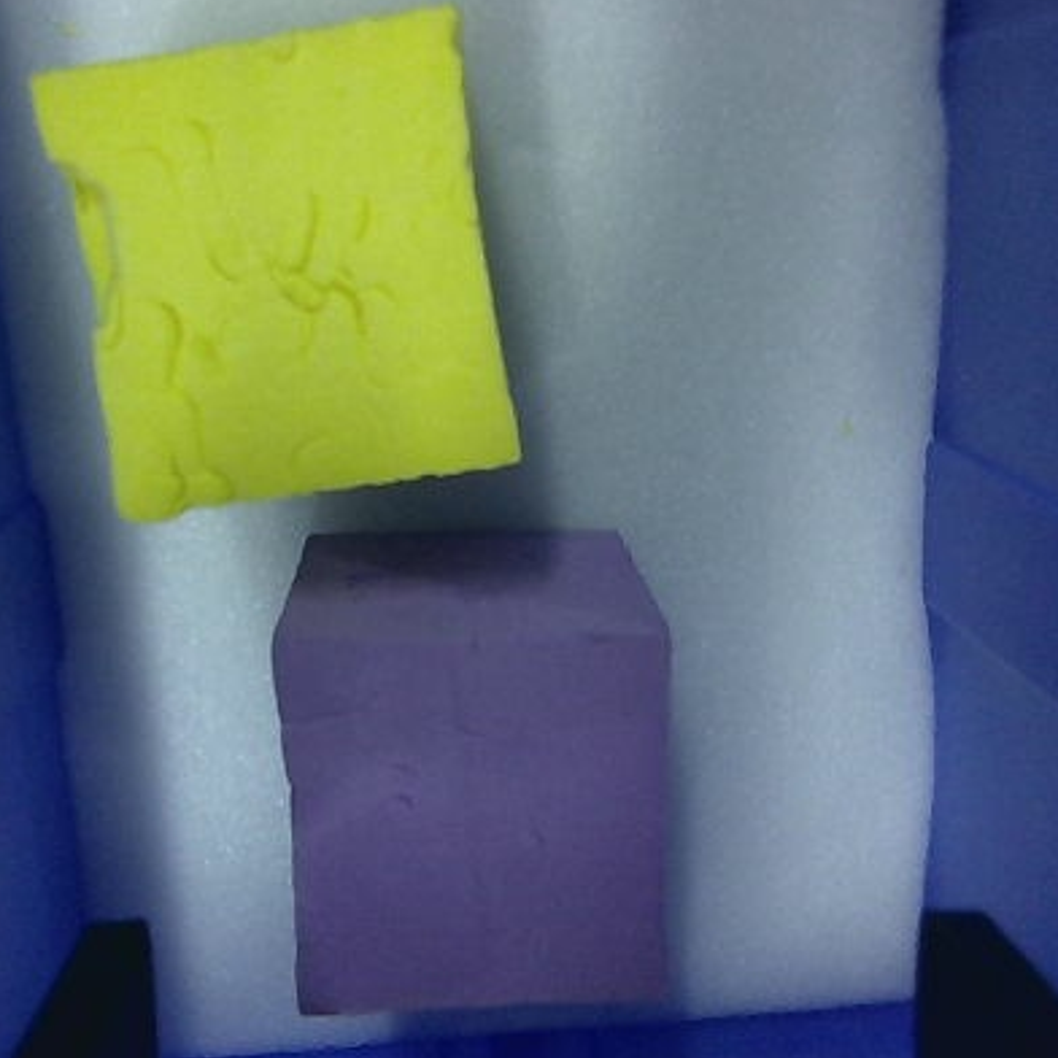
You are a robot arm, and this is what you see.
I'm wondering whether the purple foam cube @ (476, 797) is less wide than 8 centimetres.
Answer:
Yes.
I'm wondering whether the yellow foam cube @ (271, 255) is less wide than 3 centimetres.
Answer:
No.
How long is the purple foam cube @ (476, 797) from one end to the other? Give it in centimetres.
Answer:
8.2 centimetres.
Say the depth of the purple foam cube @ (476, 797). Give it in centimetres.
Answer:
18.9 centimetres.
